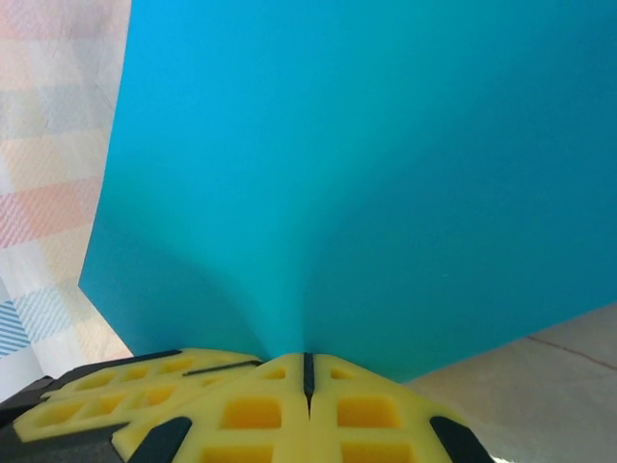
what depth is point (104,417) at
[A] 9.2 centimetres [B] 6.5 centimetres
A
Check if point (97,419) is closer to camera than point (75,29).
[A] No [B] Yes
B
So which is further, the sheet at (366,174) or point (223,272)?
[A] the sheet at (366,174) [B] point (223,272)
B
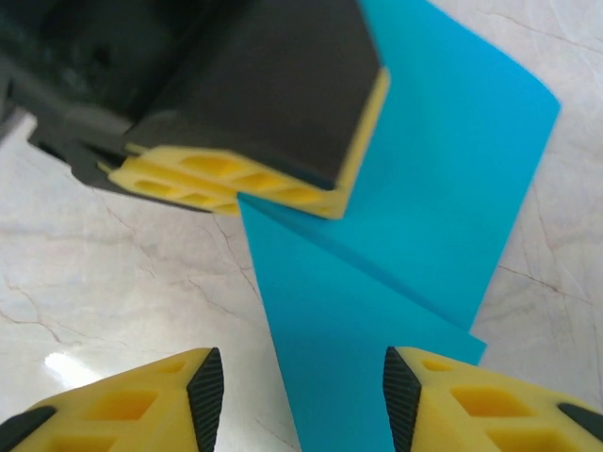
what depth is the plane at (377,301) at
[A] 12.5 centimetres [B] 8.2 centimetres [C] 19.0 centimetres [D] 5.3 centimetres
A
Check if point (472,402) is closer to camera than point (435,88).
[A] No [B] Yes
B
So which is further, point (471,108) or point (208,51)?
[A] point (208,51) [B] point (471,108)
B
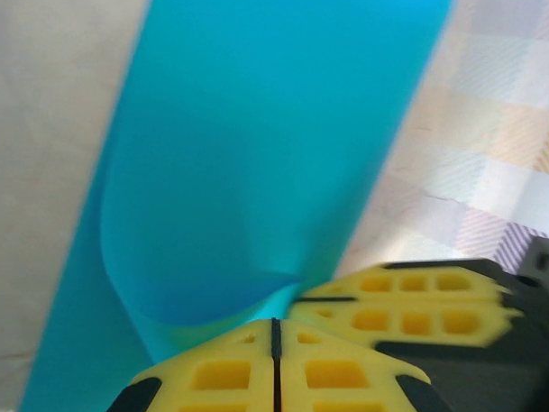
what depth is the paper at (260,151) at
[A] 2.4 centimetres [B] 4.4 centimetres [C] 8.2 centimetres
C
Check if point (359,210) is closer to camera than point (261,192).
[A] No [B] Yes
A
